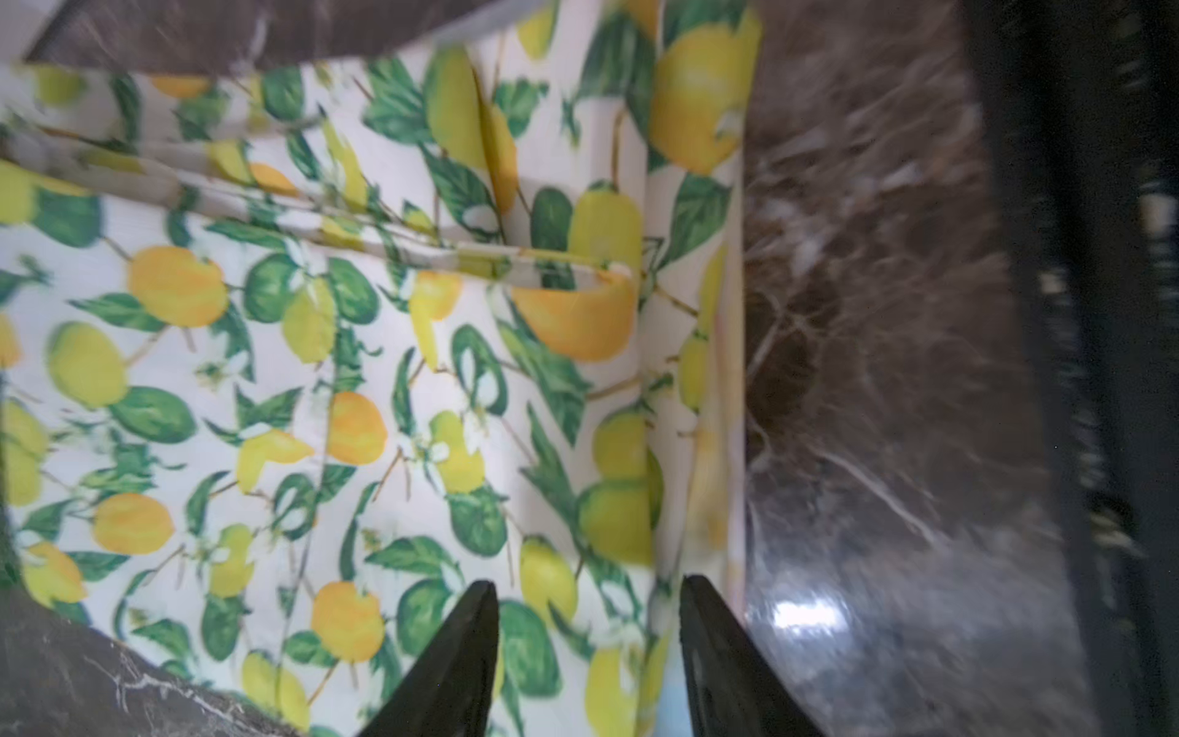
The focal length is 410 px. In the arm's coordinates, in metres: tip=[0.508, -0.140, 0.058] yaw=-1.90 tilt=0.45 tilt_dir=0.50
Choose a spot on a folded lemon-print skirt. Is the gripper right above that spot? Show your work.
Folded lemon-print skirt: pixel (320, 382)
Going straight down, the gripper lands at: (589, 602)
Error right in the image ≈ -0.087 m
Error up in the image ≈ 0.040 m
Image right, in the arm's axes = (cos(yaw), sin(yaw)) = (cos(-1.90), sin(-1.90)) = (-0.323, -0.946)
Image up, in the arm's axes = (-sin(yaw), cos(yaw)) = (0.946, -0.323)
Move = error right · image right + error up · image up = -0.087 · (-0.323, -0.946) + 0.040 · (0.946, -0.323) = (0.066, 0.069) m
New position = tip + move = (0.508, -0.140) + (0.066, 0.069) = (0.574, -0.071) m
Length of the move = √(0.066² + 0.069²) = 0.095 m
Lined up (within 0.02 m)? 0.095 ≥ 0.02, so no
